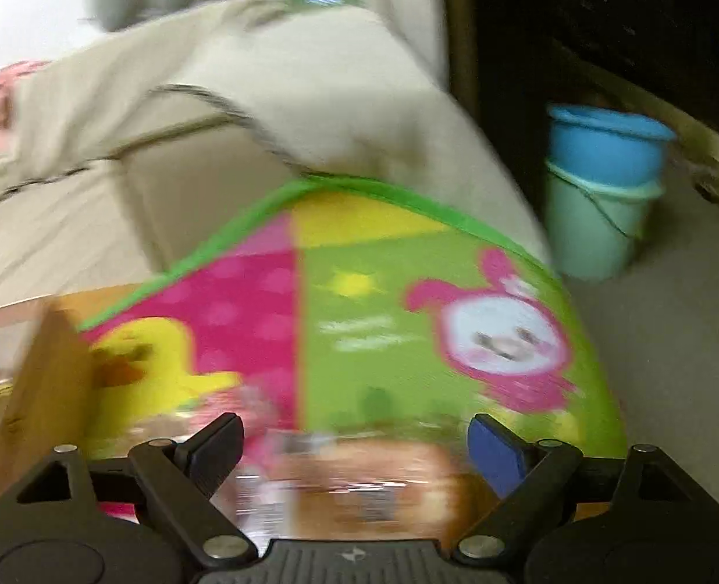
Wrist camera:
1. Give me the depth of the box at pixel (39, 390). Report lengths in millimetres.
About 191 millimetres
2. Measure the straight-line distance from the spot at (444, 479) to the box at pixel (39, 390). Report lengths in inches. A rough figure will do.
About 9 inches
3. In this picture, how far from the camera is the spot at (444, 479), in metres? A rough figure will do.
About 0.15 metres
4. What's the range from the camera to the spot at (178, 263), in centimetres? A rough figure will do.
About 34 centimetres
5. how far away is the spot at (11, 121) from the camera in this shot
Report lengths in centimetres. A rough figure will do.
About 76 centimetres
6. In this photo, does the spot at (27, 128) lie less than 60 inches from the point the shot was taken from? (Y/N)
Y
